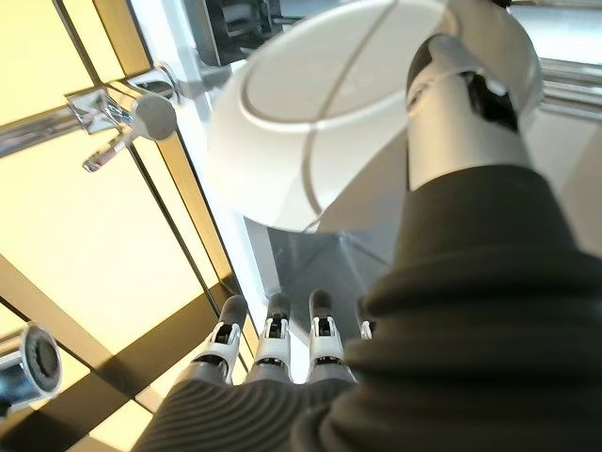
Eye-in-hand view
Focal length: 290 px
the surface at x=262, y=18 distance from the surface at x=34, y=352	12.2 inches
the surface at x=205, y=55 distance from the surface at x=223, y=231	11.8 inches
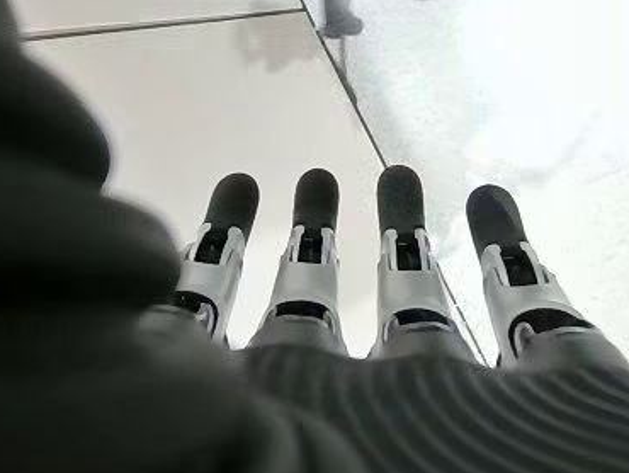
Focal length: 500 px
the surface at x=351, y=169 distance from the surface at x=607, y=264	13.5 inches
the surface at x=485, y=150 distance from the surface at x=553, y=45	4.9 inches
